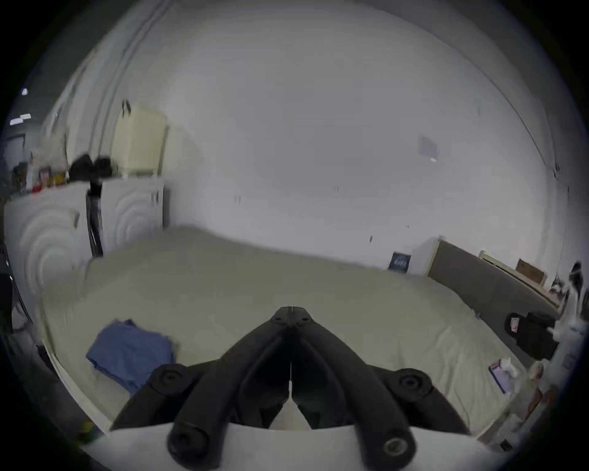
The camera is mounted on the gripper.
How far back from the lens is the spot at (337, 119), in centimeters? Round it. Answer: 97 cm
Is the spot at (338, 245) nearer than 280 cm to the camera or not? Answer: Yep
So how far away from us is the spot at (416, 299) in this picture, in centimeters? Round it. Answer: 75 cm
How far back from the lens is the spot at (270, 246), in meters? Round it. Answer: 1.20 m
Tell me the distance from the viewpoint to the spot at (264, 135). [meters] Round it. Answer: 1.03 m
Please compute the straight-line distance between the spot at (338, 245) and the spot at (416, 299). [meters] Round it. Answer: 0.62 m
